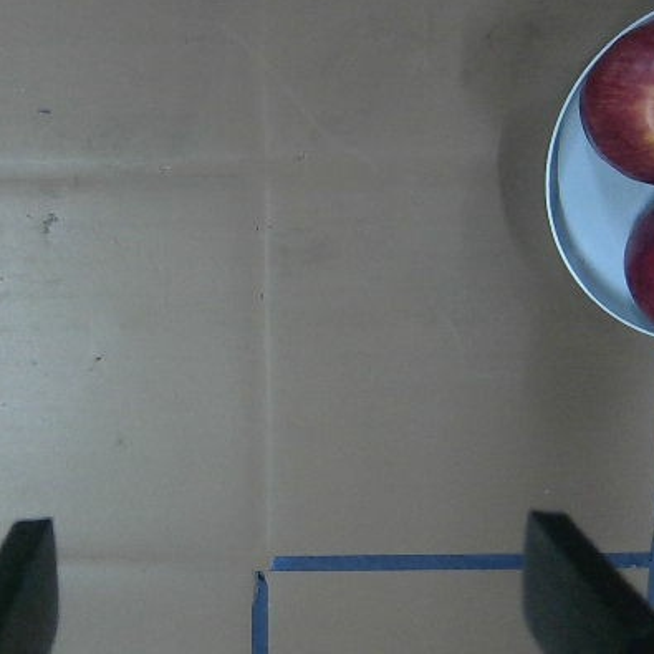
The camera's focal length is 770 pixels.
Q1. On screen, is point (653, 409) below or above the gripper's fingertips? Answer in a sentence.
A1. Point (653, 409) appears above the gripper's fingertips in the image.

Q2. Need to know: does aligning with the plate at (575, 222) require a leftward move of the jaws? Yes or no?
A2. no

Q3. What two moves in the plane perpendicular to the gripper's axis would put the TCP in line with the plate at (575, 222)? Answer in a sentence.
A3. Aligning the claw with the plate at (575, 222) in the tool frame takes 6.6 in right and 2.0 in up.

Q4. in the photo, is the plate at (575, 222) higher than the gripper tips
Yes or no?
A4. Yes.

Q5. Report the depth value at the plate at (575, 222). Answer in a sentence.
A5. The plate at (575, 222) appears at a camera distance of 16.0 in.

